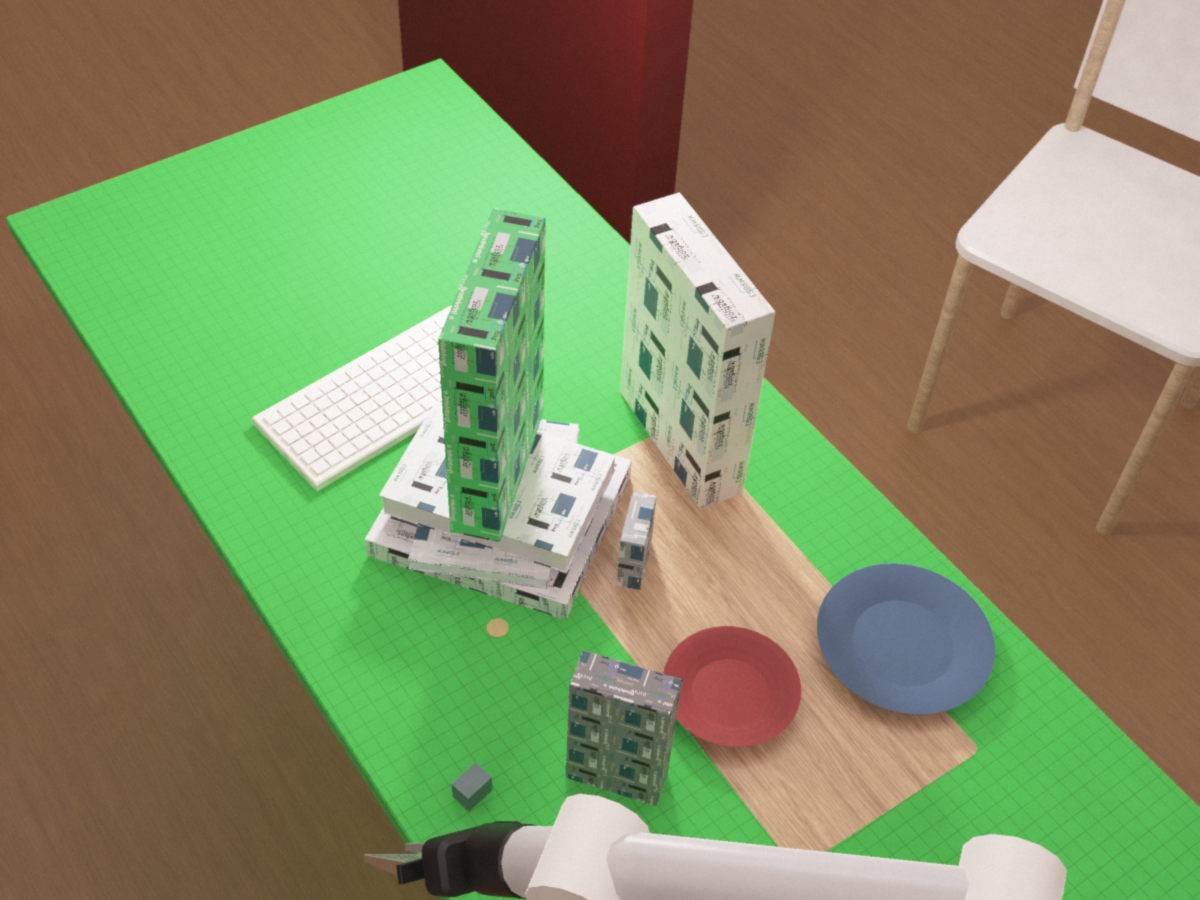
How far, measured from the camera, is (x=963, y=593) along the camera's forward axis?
158.6 cm

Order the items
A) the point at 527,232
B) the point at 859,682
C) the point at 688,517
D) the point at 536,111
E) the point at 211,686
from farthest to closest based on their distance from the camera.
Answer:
the point at 536,111 → the point at 211,686 → the point at 688,517 → the point at 859,682 → the point at 527,232

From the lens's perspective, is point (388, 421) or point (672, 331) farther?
point (388, 421)

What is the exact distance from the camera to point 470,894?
1368mm

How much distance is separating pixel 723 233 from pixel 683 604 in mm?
1619

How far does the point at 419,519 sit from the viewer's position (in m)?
1.573

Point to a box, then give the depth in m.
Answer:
[620, 727], 1.340 m

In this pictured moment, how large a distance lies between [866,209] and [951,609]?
1.710 meters

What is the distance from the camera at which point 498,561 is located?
155.2cm

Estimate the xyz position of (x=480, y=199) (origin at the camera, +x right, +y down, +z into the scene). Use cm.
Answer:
(-16.1, -33.7, 199.1)

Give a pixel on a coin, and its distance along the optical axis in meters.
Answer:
(497, 628), 1.553 meters

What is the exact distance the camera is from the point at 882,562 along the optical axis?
1629 mm

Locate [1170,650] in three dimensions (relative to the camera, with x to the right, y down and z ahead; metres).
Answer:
(0.944, 0.332, 2.451)

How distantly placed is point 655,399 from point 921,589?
361mm

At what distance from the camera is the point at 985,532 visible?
2.595 metres

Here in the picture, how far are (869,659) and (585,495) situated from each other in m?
0.342

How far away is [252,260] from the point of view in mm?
1898

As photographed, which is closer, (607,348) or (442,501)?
(442,501)

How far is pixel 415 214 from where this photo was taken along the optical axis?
6.453 feet
